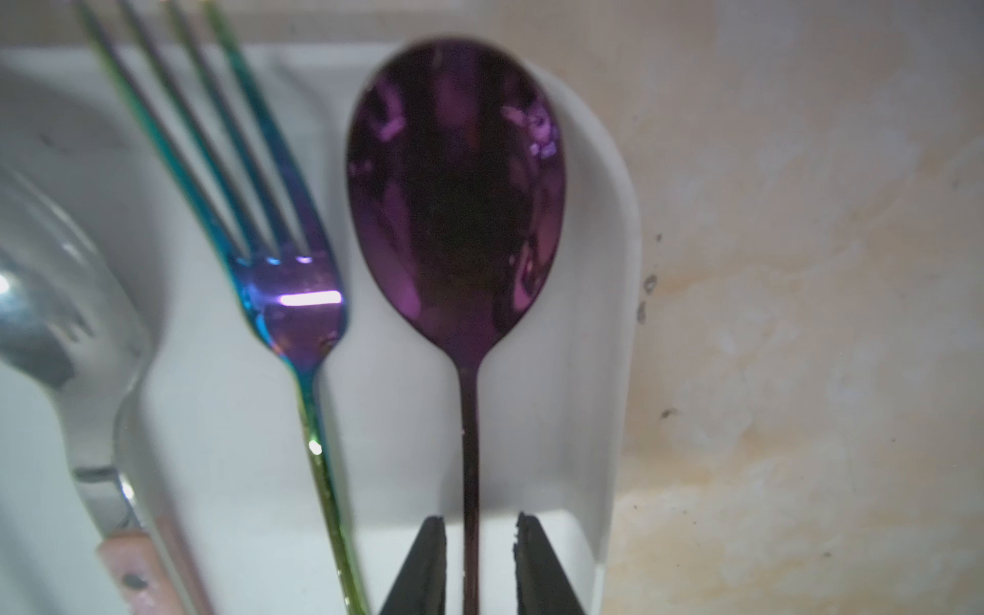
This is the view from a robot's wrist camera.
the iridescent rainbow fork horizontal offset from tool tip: 2 in to the left
